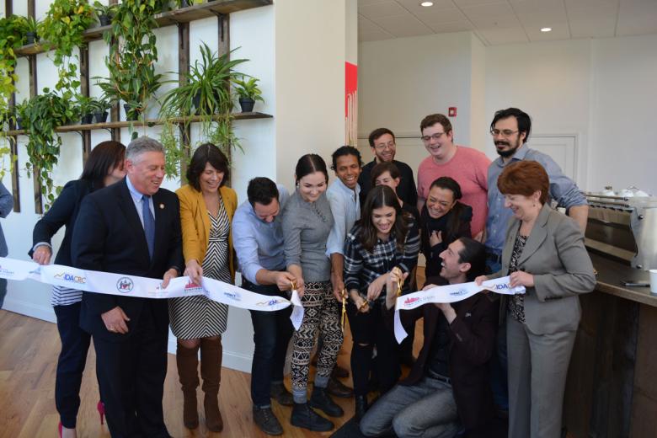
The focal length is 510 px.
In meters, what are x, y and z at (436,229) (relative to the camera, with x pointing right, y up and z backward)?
(0.62, -0.06, -2.92)

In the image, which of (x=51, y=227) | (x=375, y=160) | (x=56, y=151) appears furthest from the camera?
(x=56, y=151)

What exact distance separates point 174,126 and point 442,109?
14.3 feet

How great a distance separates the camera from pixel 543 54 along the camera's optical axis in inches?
293

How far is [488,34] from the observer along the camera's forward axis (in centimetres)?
696

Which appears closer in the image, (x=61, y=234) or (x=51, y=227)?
(x=51, y=227)

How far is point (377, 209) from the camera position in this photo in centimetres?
266

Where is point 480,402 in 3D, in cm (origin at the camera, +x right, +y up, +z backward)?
(77, -92, -256)

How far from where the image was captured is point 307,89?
144 inches

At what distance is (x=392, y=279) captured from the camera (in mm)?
2549

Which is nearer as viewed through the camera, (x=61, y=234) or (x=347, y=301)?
(x=347, y=301)

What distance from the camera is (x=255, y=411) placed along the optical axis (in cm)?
290

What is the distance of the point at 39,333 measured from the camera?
4.46 m

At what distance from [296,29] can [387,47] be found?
13.2 feet

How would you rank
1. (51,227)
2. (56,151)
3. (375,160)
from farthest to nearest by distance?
(56,151)
(375,160)
(51,227)

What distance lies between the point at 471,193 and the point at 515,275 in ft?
3.17

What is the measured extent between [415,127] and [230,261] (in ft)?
16.2

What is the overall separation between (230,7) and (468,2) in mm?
3302

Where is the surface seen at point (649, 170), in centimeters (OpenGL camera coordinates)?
(449, 68, -711)

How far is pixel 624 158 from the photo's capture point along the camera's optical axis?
720 cm

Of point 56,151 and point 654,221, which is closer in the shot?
point 654,221

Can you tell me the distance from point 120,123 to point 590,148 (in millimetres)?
6379

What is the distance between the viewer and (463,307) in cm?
254
